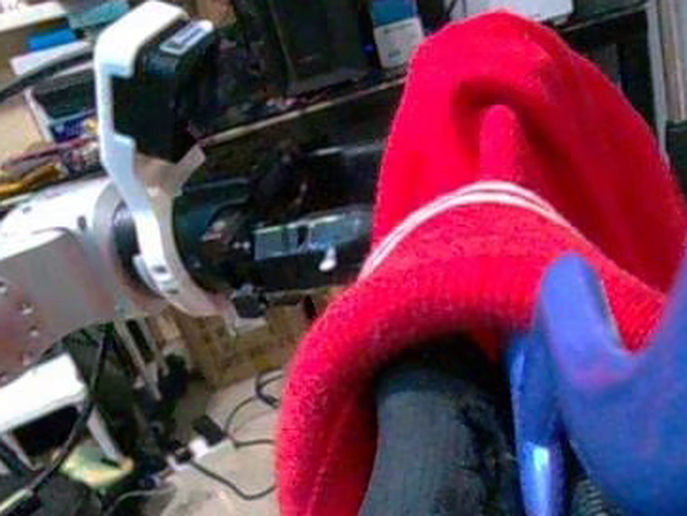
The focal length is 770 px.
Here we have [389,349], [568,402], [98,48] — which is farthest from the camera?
[98,48]

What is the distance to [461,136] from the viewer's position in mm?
146

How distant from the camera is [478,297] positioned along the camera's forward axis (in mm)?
77

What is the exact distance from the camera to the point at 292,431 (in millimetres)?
90

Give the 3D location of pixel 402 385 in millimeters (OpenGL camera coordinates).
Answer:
(6, -13, -80)

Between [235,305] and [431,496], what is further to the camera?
[235,305]

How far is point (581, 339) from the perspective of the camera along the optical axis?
60mm

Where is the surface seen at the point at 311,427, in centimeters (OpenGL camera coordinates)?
(-0.4, -1.9, -8.8)

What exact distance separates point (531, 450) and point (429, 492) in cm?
1.1

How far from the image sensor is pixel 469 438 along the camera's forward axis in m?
0.069

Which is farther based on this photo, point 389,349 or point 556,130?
point 556,130

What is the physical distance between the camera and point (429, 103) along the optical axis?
0.503 feet

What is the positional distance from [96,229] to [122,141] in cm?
4.8

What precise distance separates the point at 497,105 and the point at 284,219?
157 millimetres

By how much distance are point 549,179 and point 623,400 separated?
3.92 inches

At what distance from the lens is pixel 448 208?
0.380 ft

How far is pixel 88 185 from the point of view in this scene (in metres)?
0.343

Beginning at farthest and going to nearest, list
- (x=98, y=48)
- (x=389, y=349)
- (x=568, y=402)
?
(x=98, y=48) → (x=389, y=349) → (x=568, y=402)

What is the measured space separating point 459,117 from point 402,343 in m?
0.077

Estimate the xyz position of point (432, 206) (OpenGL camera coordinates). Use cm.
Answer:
(1.4, 0.8, -12.0)

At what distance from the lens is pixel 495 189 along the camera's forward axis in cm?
12.3

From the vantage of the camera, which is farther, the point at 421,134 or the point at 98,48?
the point at 98,48
